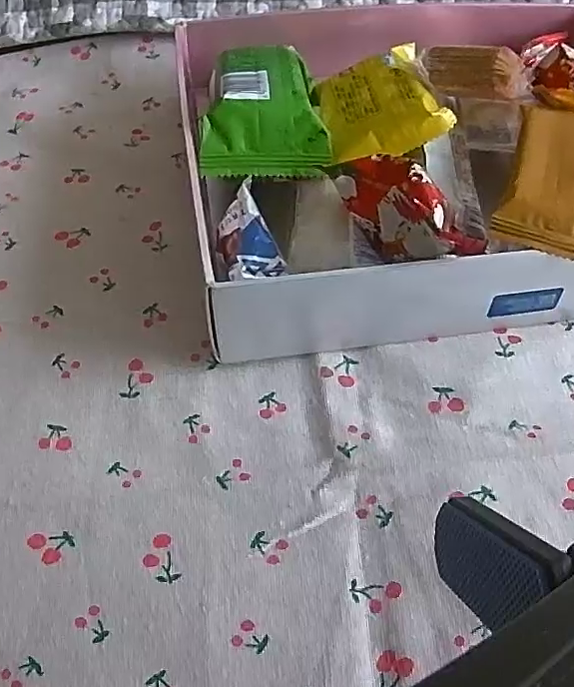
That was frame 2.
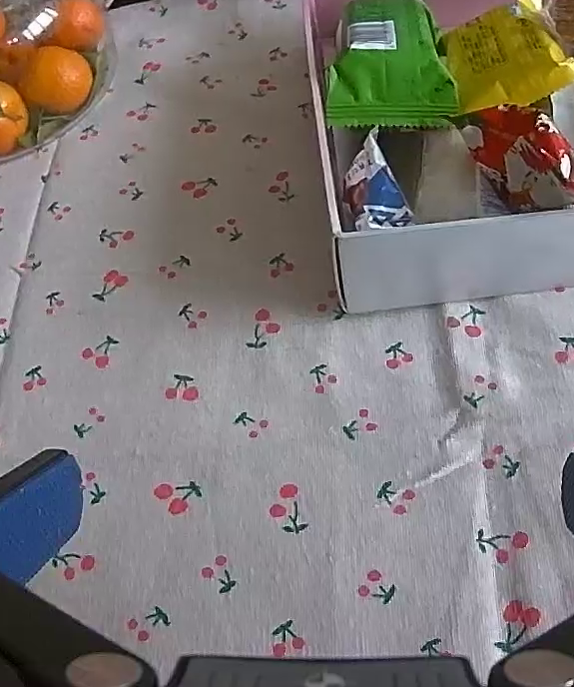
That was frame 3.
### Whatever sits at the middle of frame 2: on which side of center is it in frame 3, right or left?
Right

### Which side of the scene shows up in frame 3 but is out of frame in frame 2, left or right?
Left

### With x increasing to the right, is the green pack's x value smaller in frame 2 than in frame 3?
Yes

